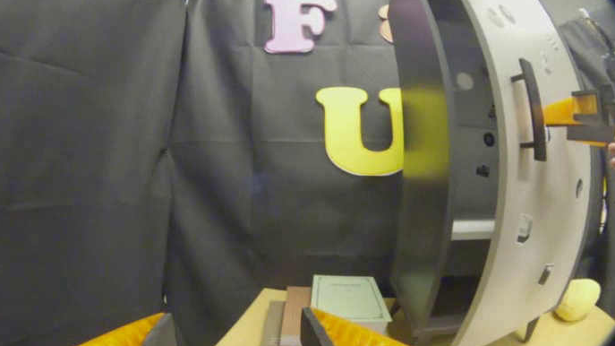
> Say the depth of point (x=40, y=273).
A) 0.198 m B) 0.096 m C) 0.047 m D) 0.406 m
D)
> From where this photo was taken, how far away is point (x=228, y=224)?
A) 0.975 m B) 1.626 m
A)
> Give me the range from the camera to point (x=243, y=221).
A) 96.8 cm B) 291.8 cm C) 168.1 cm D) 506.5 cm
A)
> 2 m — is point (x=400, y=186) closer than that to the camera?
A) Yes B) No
A)
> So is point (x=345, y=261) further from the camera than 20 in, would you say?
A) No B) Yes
B)
